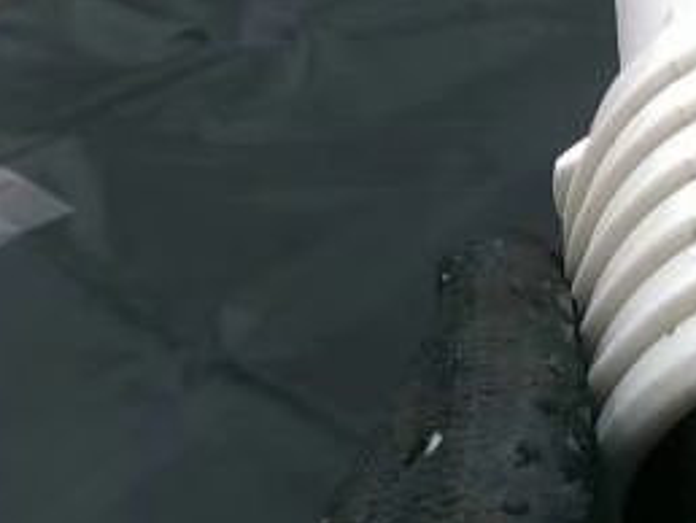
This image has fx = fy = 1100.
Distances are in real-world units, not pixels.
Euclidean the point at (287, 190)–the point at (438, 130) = 6.0 cm.
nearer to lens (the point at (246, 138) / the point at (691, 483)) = The point at (691, 483).
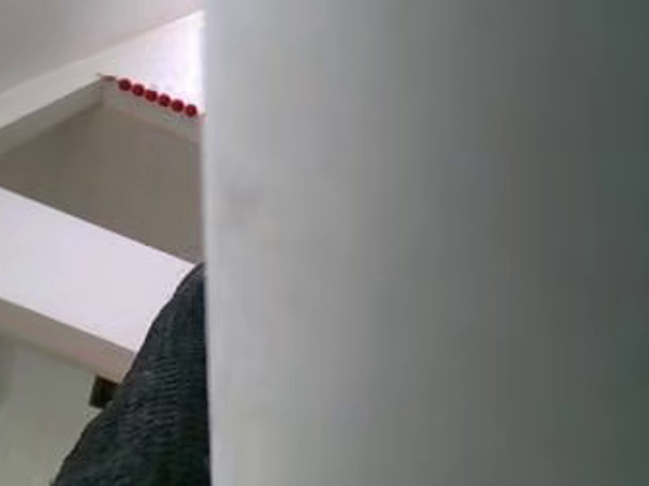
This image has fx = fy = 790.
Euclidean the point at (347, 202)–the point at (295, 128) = 0.8 cm.
